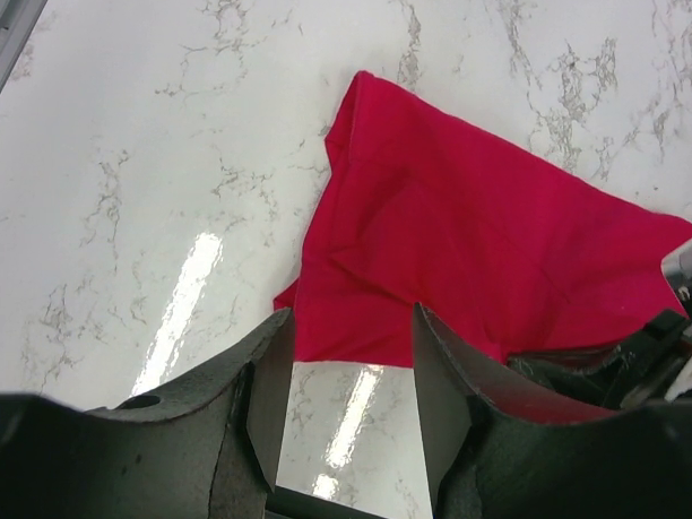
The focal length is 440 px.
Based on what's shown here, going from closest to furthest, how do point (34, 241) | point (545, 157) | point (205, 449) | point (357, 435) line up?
point (205, 449)
point (34, 241)
point (357, 435)
point (545, 157)

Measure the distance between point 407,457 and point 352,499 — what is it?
0.185ft

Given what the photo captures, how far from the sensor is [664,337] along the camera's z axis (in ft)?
0.737

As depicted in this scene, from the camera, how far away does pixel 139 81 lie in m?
0.331

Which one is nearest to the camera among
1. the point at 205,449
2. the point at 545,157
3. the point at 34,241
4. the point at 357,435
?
the point at 205,449

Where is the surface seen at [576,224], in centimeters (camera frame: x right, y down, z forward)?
(20.9, -3.2, 39.5)

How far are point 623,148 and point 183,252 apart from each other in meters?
0.409

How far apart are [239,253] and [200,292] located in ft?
0.134

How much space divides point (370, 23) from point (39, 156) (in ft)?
0.896

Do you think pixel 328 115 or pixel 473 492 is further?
pixel 328 115

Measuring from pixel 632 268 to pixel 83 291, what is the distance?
46.7 centimetres

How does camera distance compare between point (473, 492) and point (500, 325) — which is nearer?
point (473, 492)

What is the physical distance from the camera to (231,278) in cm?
34.3

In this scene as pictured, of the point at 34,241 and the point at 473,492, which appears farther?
the point at 34,241

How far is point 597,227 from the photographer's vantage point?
40.0cm

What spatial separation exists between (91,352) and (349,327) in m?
0.191

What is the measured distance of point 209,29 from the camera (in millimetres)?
341

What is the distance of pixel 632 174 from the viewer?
41.7 centimetres

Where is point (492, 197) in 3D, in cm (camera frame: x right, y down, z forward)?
(12.5, -5.3, 37.6)

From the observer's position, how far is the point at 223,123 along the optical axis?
0.342 metres

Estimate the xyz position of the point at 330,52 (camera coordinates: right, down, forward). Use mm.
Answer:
(-12, -168, 360)

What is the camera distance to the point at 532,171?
0.384 meters

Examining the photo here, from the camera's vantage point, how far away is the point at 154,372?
331mm
